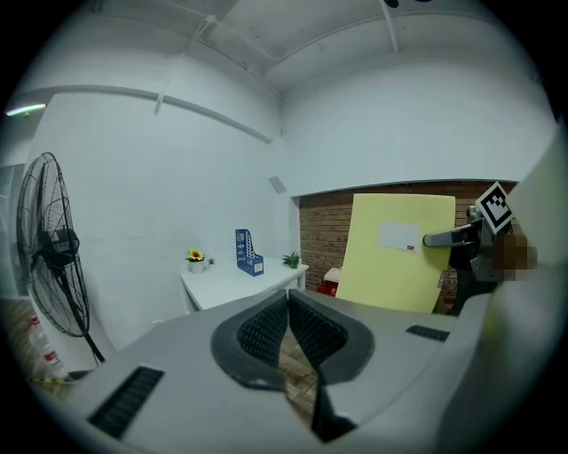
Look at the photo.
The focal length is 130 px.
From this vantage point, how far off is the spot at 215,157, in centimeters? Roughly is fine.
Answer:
103
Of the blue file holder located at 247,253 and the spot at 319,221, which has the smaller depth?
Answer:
blue file holder located at 247,253
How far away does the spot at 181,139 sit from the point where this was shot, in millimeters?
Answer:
791
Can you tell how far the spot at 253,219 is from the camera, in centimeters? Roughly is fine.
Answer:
135
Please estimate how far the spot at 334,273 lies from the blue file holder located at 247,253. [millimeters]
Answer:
869
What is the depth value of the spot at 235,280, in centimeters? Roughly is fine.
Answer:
77
